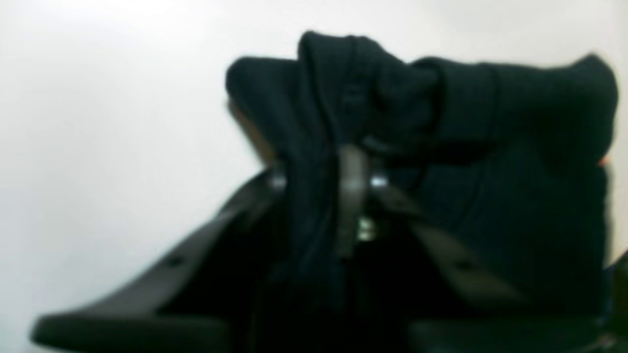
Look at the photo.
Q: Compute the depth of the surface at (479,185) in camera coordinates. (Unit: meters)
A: About 0.150 meters.
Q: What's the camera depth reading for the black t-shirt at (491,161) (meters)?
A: About 0.152 meters.
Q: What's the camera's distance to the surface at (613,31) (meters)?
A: About 0.211 meters.
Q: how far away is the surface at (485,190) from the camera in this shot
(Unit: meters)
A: About 0.151 meters.
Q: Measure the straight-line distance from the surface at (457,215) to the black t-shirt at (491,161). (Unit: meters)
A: About 0.037 meters.
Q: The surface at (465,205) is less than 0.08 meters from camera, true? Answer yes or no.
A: No.
